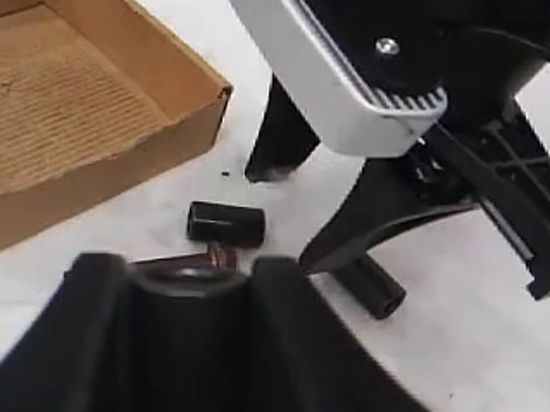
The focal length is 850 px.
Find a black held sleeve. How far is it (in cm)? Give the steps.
Position in the image: (180, 400)
Opposite edges: (128, 397), (247, 402)
Apparent span = √((247 − 128)² + (402 − 397)²) = 119 px
Physical span ≈ 1.5 cm
Depth = focal length × physical span ÷ apparent span = 850 × 1.5 ÷ 119 = 10.7 cm
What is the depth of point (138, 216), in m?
0.389
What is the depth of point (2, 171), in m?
0.392
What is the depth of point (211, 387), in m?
0.105
